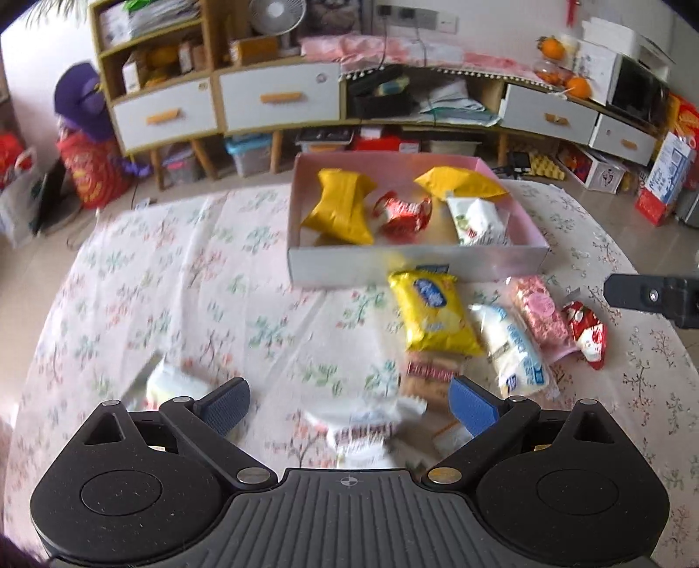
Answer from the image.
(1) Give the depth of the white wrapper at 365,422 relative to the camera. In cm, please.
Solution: 17.9 cm
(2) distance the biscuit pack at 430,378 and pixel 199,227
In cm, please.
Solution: 31.4 cm
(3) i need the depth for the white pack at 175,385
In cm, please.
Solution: 21.3 cm
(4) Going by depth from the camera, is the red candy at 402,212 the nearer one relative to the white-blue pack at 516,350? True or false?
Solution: false
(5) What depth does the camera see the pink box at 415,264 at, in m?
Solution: 0.276 m
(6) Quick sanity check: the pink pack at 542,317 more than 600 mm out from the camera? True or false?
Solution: false
